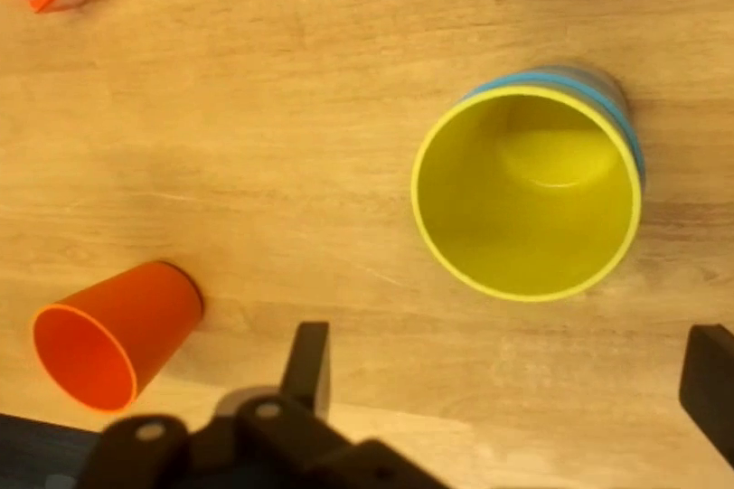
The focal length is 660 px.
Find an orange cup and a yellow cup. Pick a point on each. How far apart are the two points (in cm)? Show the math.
Orange cup: pixel (126, 353), depth: about 37.5 cm
Yellow cup: pixel (527, 171), depth: about 30.9 cm
Difference in the image plane: about 23.2 cm
Depth difference = 37.5 - 30.9 = 6.6 cm
Straight-line distance = sqrt(difference in the image plane^2 + depth difference^2) = sqrt(23.2^2 + 6.6^2) = 24.1 cm
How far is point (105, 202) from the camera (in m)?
0.444
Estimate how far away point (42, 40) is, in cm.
40.2
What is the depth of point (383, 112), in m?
0.340
